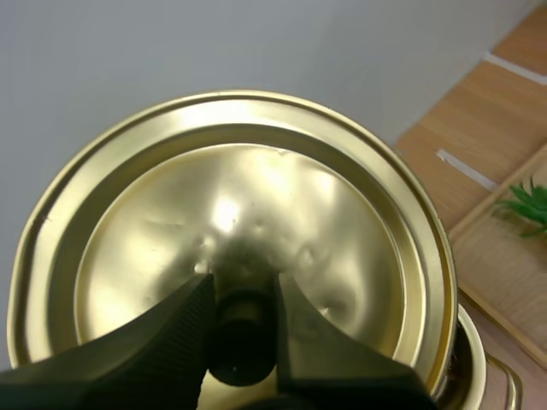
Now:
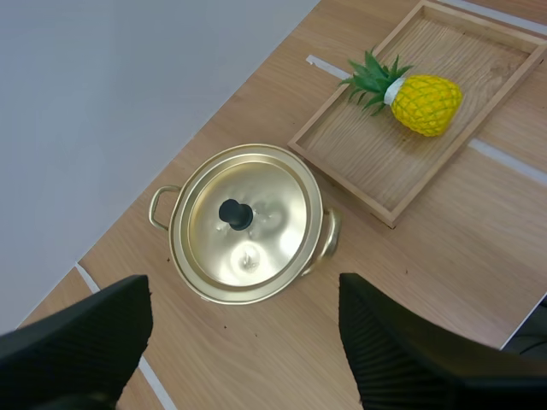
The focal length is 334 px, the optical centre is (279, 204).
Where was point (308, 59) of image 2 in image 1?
[438, 154]
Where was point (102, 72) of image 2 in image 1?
hidden
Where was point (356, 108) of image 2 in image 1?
[501, 223]
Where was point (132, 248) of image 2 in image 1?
hidden
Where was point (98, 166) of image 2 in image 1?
hidden
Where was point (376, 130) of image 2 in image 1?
[526, 253]
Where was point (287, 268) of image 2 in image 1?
out of view
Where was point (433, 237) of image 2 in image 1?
out of view
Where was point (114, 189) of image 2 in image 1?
hidden
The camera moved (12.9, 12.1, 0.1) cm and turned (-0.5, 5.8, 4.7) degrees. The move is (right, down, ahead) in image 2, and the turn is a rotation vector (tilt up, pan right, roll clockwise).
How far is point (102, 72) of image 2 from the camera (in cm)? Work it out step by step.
Match in image 1: hidden, so can't triangulate
Depth ≈ 35.4 cm
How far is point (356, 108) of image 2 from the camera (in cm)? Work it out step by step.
Match in image 1: (501, 223)
Lens distortion: small
Without the rotation = (501, 223) rotated by (0.5, -5.8, -4.7) degrees = (456, 203)
Disparity in x = 456 - 356 = 100 px
Pixels from centre = 456 - 279 = 177 px
Depth = (focal length · move right - pixels from centre · move ahead) / disparity = (334 · 12.9 - 177 · 0.1) / 100 = (4308.6 - 17.7) / 100 = 4290.9 / 100 = 42.9 cm
